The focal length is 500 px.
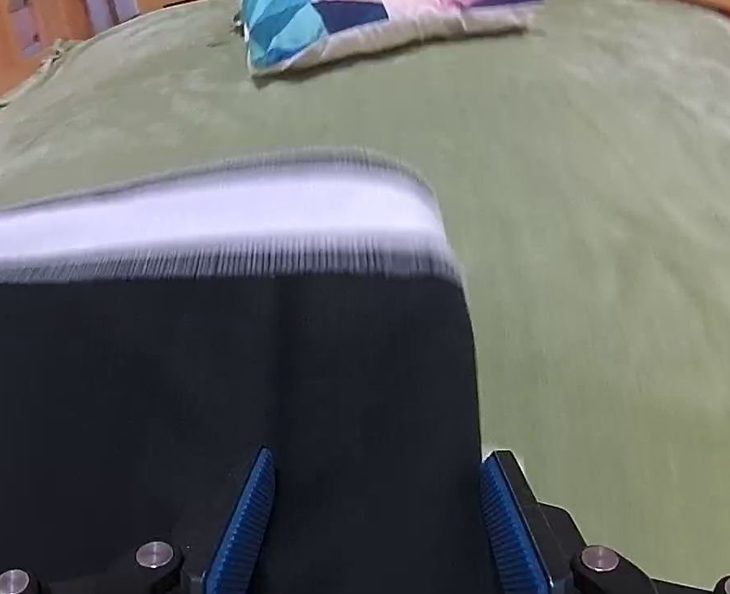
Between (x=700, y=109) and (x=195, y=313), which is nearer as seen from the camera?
(x=195, y=313)

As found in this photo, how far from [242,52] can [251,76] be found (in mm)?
126

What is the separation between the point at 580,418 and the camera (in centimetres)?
17.2

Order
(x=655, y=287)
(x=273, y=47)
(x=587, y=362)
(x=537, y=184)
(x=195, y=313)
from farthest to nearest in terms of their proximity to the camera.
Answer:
(x=273, y=47), (x=537, y=184), (x=655, y=287), (x=587, y=362), (x=195, y=313)

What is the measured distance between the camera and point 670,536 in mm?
132

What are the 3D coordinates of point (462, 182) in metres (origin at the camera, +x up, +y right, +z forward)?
(0.070, 0.059, 0.297)

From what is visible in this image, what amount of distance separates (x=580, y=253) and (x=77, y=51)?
104.7cm

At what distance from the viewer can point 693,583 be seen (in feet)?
0.39

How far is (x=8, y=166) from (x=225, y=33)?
1.277 ft

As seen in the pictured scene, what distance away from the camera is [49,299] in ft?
0.62

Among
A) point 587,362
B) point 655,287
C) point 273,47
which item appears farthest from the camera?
point 273,47

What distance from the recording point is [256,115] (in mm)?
411

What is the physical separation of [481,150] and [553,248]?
0.367ft

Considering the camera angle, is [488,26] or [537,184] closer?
[537,184]

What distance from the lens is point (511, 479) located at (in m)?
0.10

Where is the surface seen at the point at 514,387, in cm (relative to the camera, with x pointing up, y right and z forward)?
(-3.5, 5.8, 18.7)

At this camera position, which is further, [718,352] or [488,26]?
[488,26]

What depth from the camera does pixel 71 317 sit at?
0.18m

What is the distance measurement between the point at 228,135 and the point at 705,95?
48.5 centimetres

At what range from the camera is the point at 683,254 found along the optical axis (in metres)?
0.24

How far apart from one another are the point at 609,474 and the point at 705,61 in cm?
64.7

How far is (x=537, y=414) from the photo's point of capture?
17.6 cm

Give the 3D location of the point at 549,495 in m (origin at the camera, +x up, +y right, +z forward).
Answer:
(-0.066, 0.062, 0.152)
